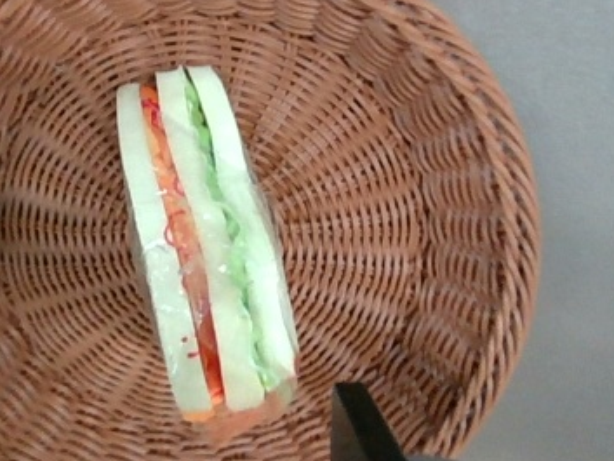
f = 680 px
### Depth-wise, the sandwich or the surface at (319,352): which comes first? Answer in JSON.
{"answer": "sandwich"}

